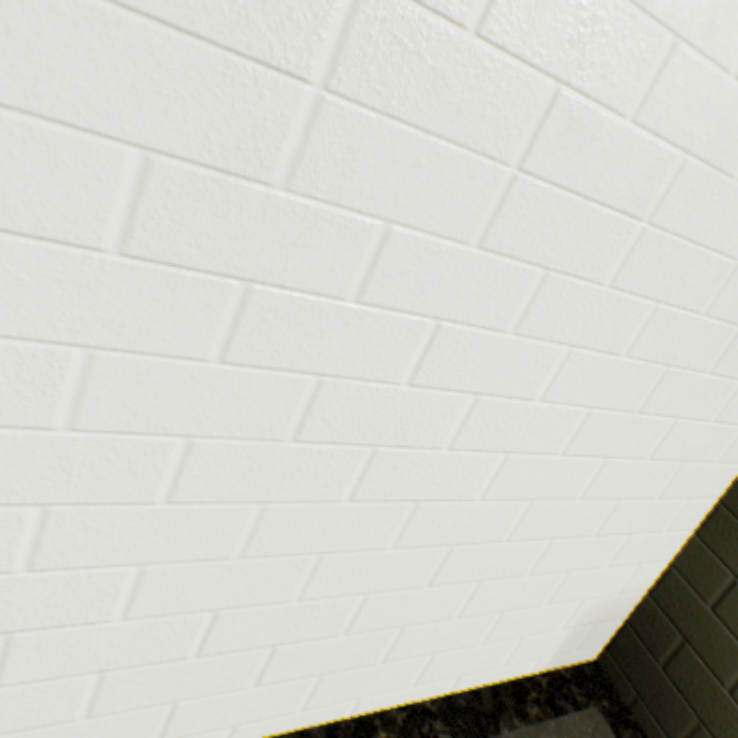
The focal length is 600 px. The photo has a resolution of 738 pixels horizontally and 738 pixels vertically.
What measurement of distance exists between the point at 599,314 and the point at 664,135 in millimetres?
428

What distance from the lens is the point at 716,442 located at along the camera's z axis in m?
1.97

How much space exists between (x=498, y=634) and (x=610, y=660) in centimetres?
78

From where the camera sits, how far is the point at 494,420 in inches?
57.4

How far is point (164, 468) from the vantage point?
3.88ft

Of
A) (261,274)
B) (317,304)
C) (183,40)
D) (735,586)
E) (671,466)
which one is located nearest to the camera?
(183,40)

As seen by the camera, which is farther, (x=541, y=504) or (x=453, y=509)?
(x=541, y=504)

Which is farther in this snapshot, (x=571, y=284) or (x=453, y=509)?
(x=453, y=509)

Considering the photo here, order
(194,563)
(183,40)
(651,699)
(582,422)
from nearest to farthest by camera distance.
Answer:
(183,40), (194,563), (582,422), (651,699)

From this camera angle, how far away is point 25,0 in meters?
0.68

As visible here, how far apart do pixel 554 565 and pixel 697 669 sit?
2.62 ft

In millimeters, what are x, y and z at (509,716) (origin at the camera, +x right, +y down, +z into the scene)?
(517, 1220, 2277)

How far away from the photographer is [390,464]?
1413 millimetres

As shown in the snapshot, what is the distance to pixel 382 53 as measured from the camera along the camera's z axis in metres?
0.84

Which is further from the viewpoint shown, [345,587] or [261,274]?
[345,587]

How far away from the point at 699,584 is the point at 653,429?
2.96 ft

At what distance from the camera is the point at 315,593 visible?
1601 mm

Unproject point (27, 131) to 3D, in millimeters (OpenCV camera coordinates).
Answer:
(-431, -307, 765)

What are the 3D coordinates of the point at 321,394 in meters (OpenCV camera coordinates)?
(-0.09, 0.04, 1.21)

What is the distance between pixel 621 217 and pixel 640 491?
1096 millimetres

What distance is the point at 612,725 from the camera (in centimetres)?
241

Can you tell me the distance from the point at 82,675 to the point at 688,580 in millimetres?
2043

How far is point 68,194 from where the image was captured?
827 mm
